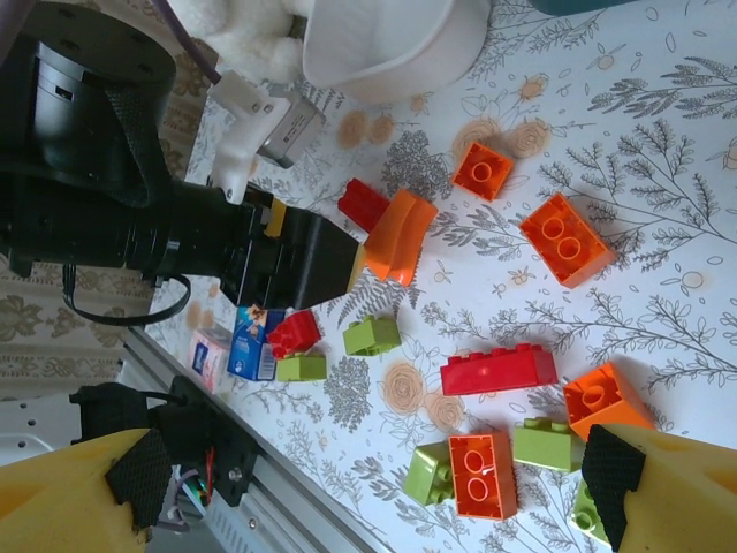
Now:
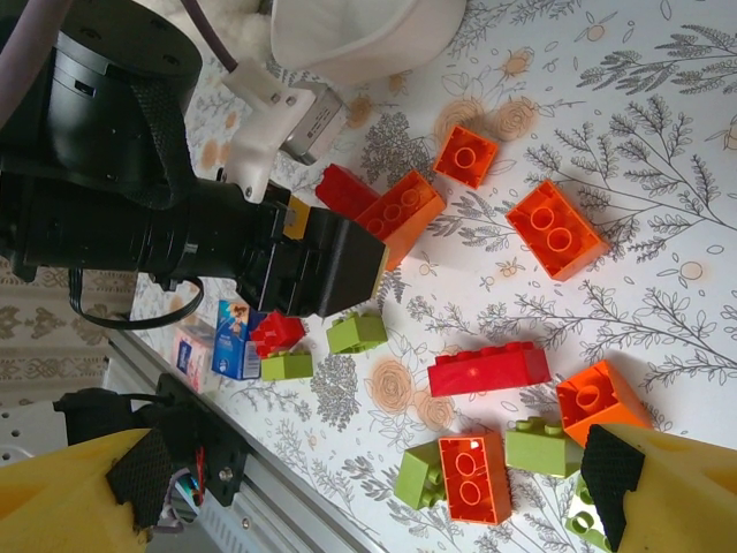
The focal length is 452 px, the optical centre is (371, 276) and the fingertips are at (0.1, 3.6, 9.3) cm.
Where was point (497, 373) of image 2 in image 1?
[507, 374]
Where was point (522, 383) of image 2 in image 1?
[530, 383]
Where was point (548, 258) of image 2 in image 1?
[558, 266]
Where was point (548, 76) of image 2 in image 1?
[561, 100]
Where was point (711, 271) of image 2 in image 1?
[711, 280]
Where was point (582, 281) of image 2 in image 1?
[589, 289]
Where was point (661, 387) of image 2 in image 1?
[663, 389]
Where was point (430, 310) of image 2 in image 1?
[443, 315]
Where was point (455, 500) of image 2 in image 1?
[463, 497]
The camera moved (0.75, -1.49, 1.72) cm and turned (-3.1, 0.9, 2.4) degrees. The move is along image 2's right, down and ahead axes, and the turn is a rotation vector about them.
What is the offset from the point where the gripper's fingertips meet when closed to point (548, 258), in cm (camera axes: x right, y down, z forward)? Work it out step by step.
Same point in image 1: (558, 266)
Lens distortion: small
Without the rotation = (558, 266) rotated by (3.1, -0.9, -2.4) degrees = (549, 234)
Parallax in y = 234 - 258 = -24 px
Pixels from centre = 234 - 276 = -42 px
Depth = (focal length * move down - pixels from centre * move ahead) / parallax = (452 * (-1.49) - (-42) * 1.72) / (-24) = (-673.48 - (-72.24)) / (-24) = -601.24 / (-24) = 25.1 cm
Right of the camera = (x - centre x) * depth / focal length = (548 - 371) * 25.1 / 452 = 9.8 cm
Down from the camera = (y - centre y) * depth / focal length = (258 - 276) * 25.1 / 452 = -1.0 cm
From the fingertips = (right, down, depth) - fingertips = (9.8, -1.0, 25.1) - (0.1, 3.6, 9.3) = (9.7, -4.6, 15.8) cm
Is that point where the fingertips would close? no
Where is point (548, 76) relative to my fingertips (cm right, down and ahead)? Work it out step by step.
Same point in image 1: (561, 100)
Lens distortion: small
Without the rotation = (561, 100) rotated by (3.1, -0.9, -2.4) degrees = (549, 65)
Parallax in y = 65 - 76 = -11 px
Pixels from centre = 65 - 276 = -211 px
Depth = (focal length * move down - pixels from centre * move ahead) / parallax = (452 * (-1.49) - (-211) * 1.72) / (-11) = (-673.48 - (-362.92)) / (-11) = -310.56 / (-11) = 28.2 cm
Right of the camera ~ 11.2 cm
Down from the camera ~ -12.6 cm
From the fingertips = (right, down, depth) - fingertips = (11.2, -12.6, 28.2) - (0.1, 3.6, 9.3) = (11.1, -16.2, 18.9) cm
Is that point where the fingertips would close? no
